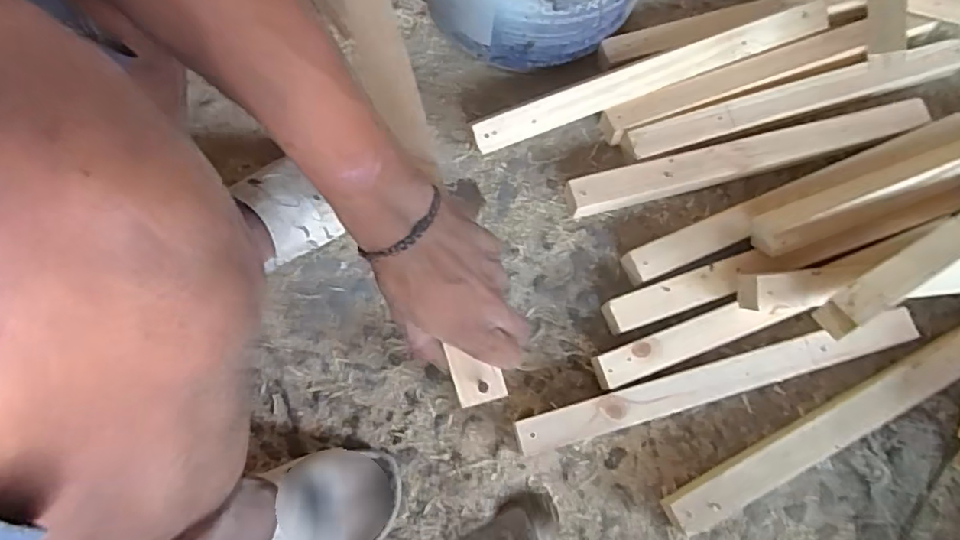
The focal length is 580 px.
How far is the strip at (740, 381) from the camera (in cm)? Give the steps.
Edges: (518, 440), (913, 323)
Actual span ≈ 42.8 cm
Apparent span = √((913 - 518)² + (440 - 323)²) = 412 px
Distance = focal length · actual span / apparent span = 580 · 42.8 / 412 = 60.3 cm
